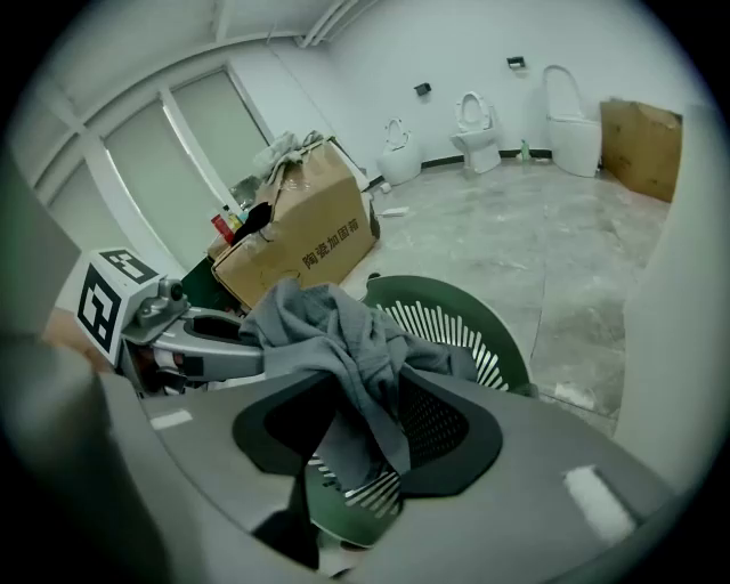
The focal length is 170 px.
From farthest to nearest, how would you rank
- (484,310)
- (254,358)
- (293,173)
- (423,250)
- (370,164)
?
(370,164)
(423,250)
(293,173)
(484,310)
(254,358)

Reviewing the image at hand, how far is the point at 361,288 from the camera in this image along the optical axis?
79.5 cm

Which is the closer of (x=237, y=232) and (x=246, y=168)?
(x=237, y=232)

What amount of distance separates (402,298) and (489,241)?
0.612 metres

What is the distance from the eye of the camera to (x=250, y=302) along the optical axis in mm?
599

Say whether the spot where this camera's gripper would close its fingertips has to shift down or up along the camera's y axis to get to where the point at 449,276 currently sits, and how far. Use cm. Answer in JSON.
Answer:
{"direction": "up", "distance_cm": 7.3}

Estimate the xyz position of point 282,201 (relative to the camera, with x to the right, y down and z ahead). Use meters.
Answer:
(-0.341, -0.321, 0.609)

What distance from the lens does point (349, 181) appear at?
741 millimetres

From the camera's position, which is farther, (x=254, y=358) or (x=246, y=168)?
(x=246, y=168)

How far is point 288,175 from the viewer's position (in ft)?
1.987

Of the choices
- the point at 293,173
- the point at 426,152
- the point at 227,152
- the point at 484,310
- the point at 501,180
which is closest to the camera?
the point at 484,310

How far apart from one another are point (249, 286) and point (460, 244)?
901 millimetres

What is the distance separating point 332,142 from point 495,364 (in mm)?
996

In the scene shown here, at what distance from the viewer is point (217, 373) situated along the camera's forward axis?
9.7cm

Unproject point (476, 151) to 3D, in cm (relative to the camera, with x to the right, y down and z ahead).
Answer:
(93.4, -113.2, 113.0)

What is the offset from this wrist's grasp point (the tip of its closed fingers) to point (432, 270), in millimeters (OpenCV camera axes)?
(271, -98, 570)

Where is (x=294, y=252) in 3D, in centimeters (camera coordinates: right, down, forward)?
(-30.4, -12.2, 67.8)

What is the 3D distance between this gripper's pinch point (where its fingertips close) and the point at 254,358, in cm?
8.6

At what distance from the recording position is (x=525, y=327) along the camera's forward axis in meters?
0.368

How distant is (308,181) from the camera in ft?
2.119

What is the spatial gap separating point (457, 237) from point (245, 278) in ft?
3.051

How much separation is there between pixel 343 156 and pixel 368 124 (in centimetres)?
206.3

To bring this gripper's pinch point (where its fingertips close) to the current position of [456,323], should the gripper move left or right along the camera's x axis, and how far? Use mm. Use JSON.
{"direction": "right", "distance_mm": 151}

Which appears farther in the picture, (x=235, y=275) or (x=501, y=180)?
(x=501, y=180)

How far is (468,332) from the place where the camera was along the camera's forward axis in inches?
9.59

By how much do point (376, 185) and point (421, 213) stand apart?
1.611m

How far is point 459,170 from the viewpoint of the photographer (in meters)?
1.512
